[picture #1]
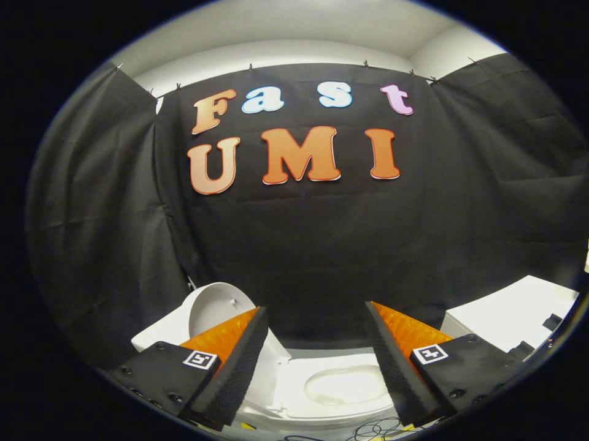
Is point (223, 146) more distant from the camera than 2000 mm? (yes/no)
no
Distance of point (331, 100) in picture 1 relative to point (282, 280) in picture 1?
1280 mm
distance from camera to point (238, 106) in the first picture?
1049 mm
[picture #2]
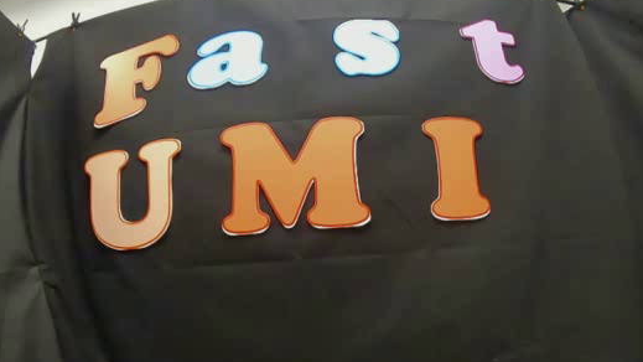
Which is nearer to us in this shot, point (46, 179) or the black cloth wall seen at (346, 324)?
the black cloth wall seen at (346, 324)
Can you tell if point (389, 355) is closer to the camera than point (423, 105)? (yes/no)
yes
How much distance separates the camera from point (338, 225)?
1078 mm
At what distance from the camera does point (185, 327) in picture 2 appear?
1039 mm
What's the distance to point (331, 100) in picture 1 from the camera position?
1023 mm
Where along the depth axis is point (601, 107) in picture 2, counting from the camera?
1183 mm
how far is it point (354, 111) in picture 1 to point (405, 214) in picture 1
770 mm
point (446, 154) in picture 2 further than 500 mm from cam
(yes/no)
yes
